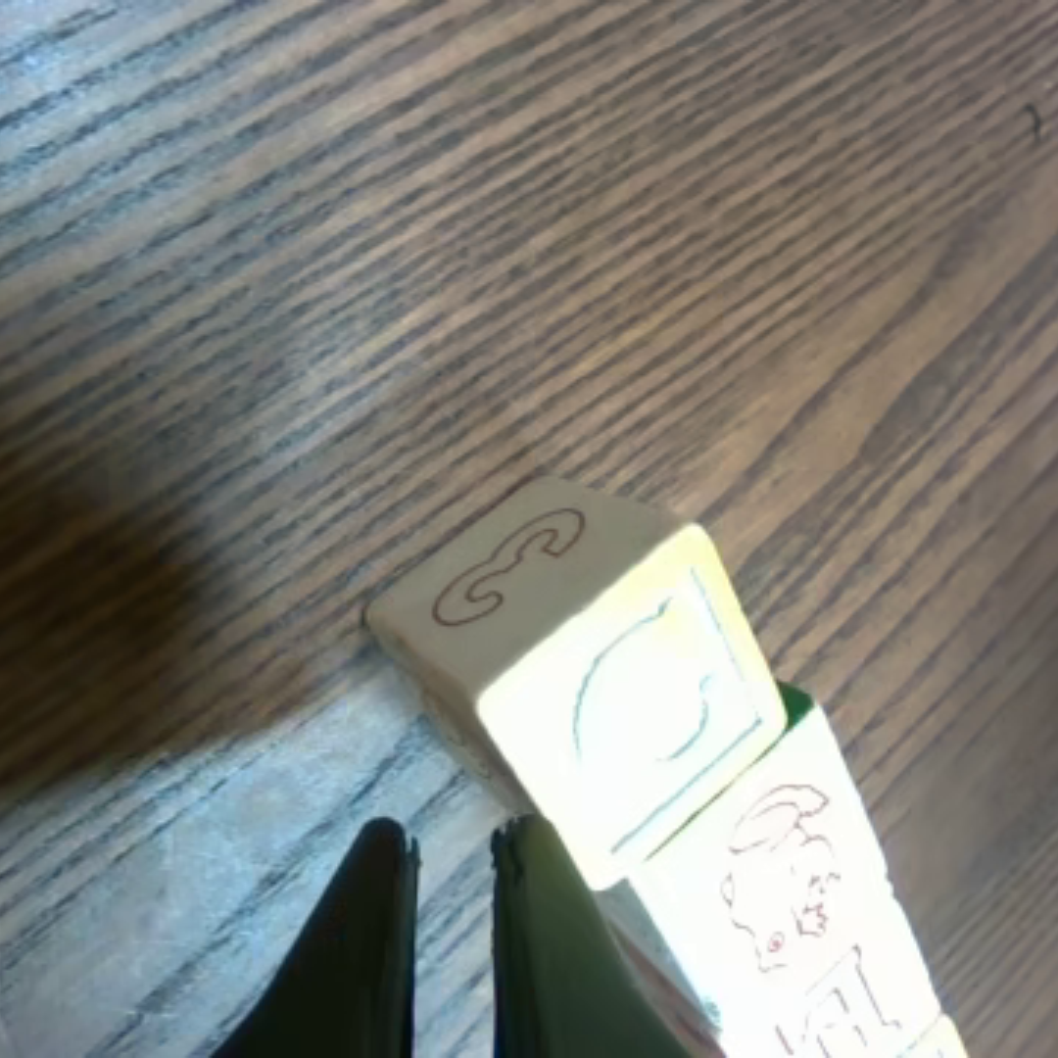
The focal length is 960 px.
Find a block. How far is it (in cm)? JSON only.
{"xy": [562, 627], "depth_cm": 9.0}
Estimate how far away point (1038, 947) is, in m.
0.196
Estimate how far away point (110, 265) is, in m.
0.094
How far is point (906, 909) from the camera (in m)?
0.174
